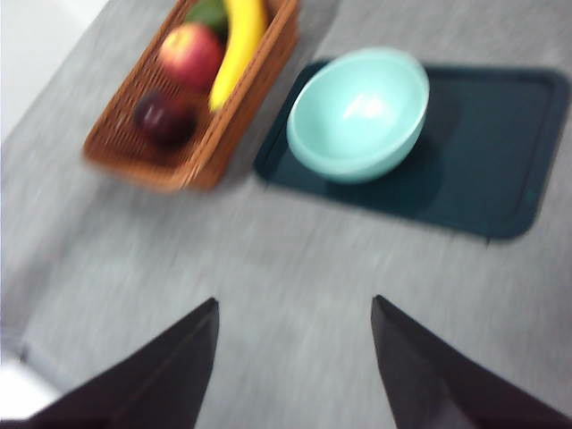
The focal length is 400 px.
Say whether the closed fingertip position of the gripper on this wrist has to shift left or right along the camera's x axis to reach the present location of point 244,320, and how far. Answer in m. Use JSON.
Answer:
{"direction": "left", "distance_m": 0.045}

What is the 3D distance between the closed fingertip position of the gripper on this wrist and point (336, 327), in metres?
0.216

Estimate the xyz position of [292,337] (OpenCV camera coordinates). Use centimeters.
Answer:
(0.0, 10.4, 33.8)

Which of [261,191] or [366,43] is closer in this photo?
[261,191]

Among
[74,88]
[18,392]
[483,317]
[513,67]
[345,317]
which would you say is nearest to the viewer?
[483,317]

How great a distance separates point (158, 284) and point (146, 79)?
0.870 ft

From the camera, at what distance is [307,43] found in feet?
1.635

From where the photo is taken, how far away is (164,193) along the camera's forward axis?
482 millimetres

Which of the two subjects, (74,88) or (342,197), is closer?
(342,197)

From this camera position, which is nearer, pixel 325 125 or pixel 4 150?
pixel 325 125

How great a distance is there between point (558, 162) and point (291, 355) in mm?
261

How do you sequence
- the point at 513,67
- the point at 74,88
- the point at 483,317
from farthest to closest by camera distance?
the point at 74,88, the point at 513,67, the point at 483,317

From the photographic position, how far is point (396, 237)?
34.2 centimetres

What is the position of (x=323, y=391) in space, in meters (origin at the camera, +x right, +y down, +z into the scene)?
(0.024, 0.136, 0.309)

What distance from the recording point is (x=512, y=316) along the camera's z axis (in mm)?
282

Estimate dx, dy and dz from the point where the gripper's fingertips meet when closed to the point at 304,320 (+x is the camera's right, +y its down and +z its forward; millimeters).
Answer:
(8, 61, 217)

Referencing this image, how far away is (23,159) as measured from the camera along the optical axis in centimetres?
64.9

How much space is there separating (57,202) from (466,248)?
52.2cm

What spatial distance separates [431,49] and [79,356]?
0.484 meters

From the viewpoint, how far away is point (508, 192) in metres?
0.318

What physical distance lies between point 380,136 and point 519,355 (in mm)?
217

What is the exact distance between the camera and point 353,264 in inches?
13.63

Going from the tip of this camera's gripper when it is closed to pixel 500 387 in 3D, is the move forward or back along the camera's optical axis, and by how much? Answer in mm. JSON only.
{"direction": "back", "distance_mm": 49}

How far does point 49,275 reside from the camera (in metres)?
0.497

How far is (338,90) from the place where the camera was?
0.393 metres

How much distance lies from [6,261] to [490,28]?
648 millimetres

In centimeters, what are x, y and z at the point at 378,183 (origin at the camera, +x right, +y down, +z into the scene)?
(7.8, -2.7, 36.9)
